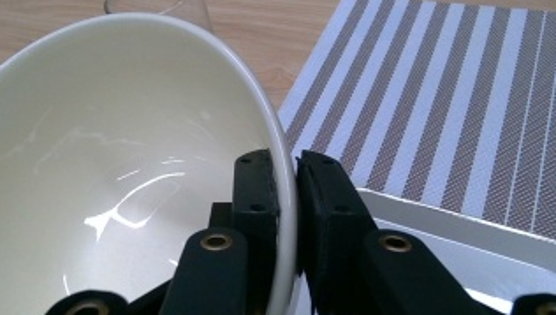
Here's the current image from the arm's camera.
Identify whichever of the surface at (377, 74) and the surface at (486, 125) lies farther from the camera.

surface at (377, 74)

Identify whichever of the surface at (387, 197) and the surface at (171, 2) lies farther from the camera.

surface at (171, 2)

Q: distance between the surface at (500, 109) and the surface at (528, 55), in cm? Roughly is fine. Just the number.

6

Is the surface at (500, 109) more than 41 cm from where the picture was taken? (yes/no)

no

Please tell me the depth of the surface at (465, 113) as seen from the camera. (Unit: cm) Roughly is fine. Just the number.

27

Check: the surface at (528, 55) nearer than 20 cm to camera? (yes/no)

no

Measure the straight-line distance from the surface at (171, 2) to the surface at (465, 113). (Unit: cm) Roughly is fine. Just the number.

24

